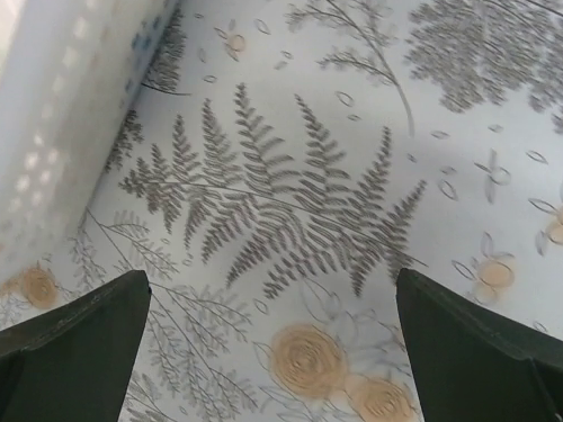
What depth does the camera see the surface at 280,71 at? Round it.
About 21 cm from the camera.
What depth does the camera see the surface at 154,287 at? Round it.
About 24 cm from the camera.
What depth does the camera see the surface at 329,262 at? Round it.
About 21 cm from the camera.
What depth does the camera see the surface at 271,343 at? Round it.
About 23 cm from the camera.
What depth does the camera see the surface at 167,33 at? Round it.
About 22 cm from the camera.
